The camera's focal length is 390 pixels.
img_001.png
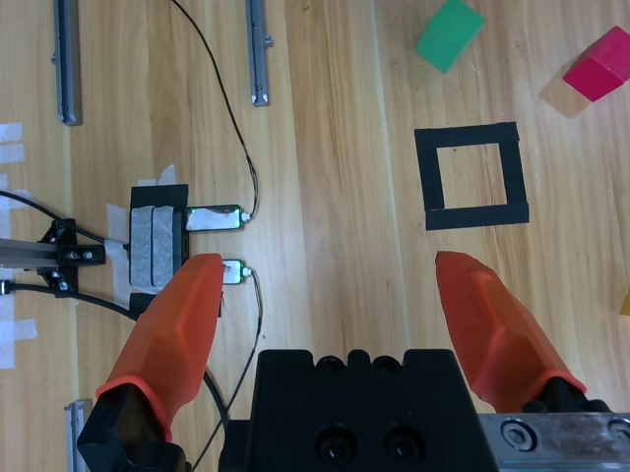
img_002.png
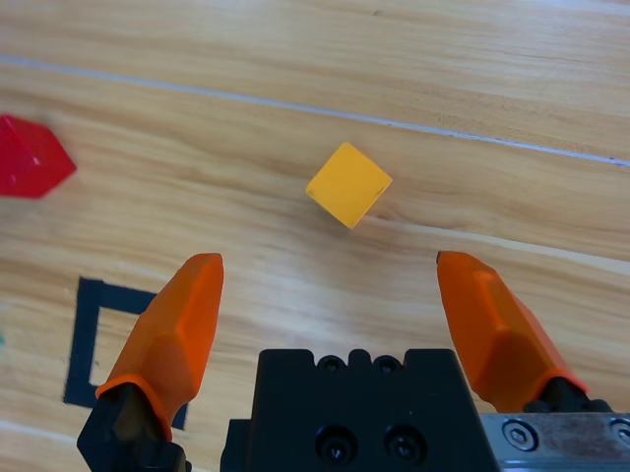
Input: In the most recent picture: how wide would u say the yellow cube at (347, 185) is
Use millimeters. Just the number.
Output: 38
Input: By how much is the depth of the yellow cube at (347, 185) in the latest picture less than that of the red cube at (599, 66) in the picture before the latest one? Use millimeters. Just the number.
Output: 114
